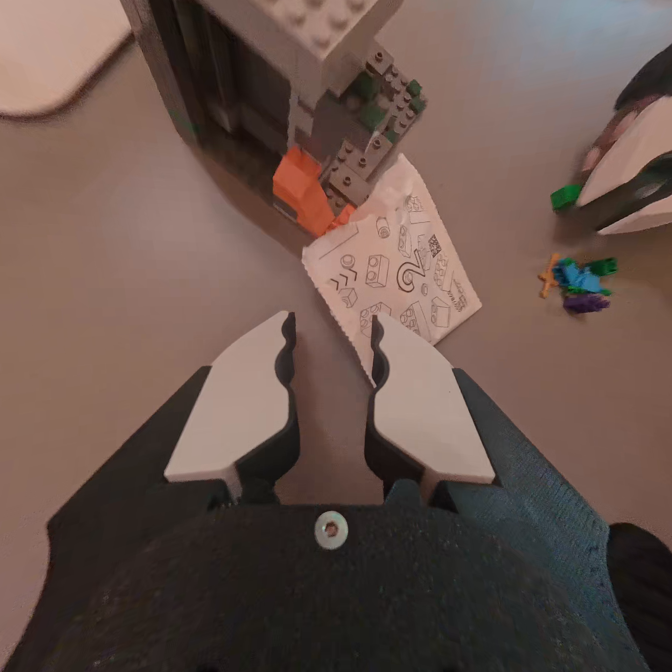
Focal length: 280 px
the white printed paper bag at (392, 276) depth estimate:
0.15 metres
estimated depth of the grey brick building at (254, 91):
0.13 metres
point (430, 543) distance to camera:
0.05 metres
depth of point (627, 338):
0.22 metres
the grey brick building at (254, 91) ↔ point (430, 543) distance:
0.17 metres
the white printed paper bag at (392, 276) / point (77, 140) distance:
0.18 metres
